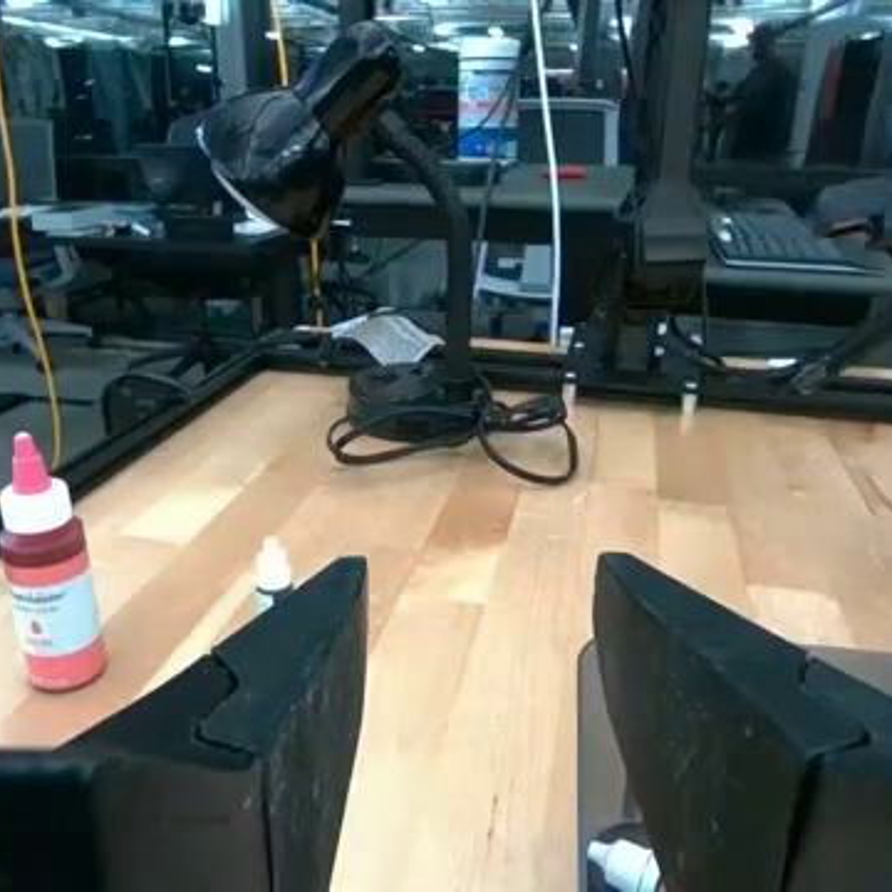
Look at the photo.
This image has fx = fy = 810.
[request] From the image, estimate how long the small bottle at (x=43, y=553) really is. Round it. Reply in plain English.
[reply] Roughly 0.12m.
[request] The small bottle at (x=43, y=553) or the black lamp at (x=273, y=135): which one is farther away from the camera? Reply in plain English.
[reply] The black lamp is the farther one.
